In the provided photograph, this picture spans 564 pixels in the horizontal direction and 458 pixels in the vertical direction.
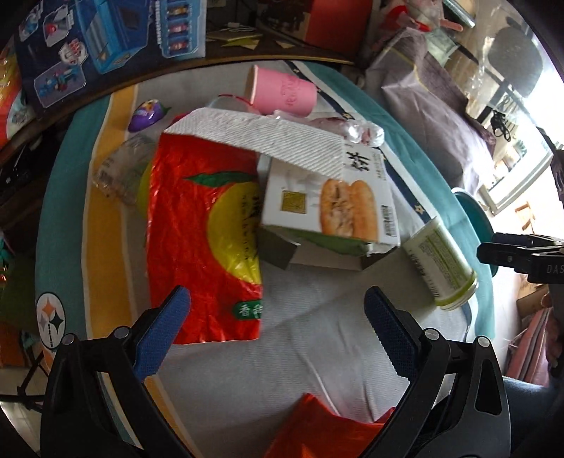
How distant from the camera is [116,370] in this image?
0.138 ft

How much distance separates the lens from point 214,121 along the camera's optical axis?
15.0 centimetres

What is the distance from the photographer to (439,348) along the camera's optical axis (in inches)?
2.05

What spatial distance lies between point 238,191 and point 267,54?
16.01 inches

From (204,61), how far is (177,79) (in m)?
0.071

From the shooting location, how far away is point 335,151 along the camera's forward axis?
0.503 feet

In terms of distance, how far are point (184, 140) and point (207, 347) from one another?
153 mm

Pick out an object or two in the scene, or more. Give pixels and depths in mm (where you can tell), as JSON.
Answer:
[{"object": "clear crushed bottle", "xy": [120, 169]}, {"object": "green-and-white biscuit box", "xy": [331, 208], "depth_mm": 133}, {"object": "red snack bag", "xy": [201, 226], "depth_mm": 132}, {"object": "red wrapper", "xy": [328, 430]}, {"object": "paper towel", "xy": [261, 137], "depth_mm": 144}, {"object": "purple toy", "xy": [148, 113], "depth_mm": 222}]

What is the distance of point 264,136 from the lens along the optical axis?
0.146 metres

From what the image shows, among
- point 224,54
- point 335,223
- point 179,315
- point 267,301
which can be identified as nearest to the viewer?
point 179,315

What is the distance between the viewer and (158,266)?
0.123 m

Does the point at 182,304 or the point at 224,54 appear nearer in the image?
the point at 182,304

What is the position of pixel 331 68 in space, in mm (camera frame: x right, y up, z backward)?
(136, 391, -410)

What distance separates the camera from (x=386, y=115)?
336 mm

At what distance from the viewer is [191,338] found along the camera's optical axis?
12.4 centimetres

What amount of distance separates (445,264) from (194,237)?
211mm

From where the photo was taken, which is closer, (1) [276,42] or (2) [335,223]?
(2) [335,223]

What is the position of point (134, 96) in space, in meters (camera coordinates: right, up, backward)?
(-0.246, 0.232, -0.267)
